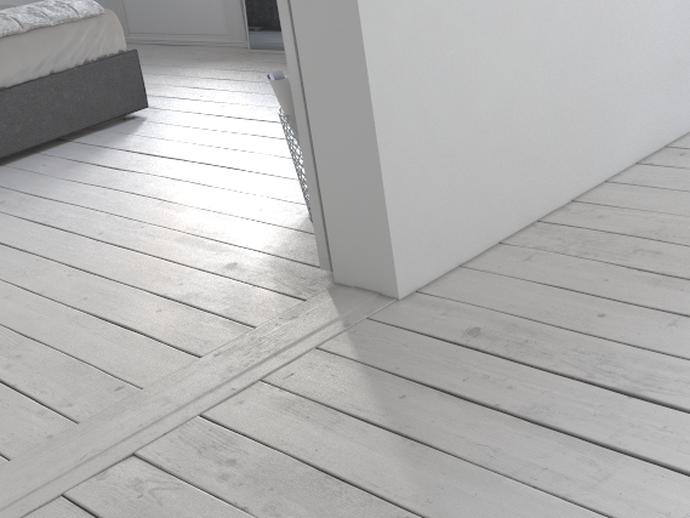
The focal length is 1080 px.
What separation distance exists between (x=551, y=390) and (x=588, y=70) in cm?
125

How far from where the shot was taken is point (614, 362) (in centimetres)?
227

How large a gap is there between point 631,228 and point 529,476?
3.77 feet

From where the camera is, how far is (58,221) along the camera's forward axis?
12.0 feet

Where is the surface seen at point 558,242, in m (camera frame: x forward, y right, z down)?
(2.89, 0.56, -0.05)

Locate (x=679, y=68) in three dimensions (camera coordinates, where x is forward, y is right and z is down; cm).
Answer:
(349, 106, -61)

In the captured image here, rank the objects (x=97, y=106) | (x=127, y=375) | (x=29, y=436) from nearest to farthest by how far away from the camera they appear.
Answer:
(x=29, y=436) < (x=127, y=375) < (x=97, y=106)

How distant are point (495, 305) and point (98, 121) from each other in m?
2.76

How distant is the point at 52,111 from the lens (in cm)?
462

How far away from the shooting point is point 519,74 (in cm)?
289

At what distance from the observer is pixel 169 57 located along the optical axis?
6344 mm

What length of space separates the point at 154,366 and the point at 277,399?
38cm

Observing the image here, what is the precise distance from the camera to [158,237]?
3.38 metres

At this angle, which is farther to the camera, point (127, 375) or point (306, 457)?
point (127, 375)

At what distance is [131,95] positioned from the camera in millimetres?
4906

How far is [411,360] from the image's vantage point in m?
2.39

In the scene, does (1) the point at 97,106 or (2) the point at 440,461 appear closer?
(2) the point at 440,461

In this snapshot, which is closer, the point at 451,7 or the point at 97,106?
the point at 451,7

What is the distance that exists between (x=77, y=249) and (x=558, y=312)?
63.0 inches

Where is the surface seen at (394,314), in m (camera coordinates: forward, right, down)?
(2.62, 0.12, 0.13)

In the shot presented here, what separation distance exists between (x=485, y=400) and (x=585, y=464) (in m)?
0.29

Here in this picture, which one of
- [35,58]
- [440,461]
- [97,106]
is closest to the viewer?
[440,461]

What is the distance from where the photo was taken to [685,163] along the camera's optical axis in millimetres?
3317
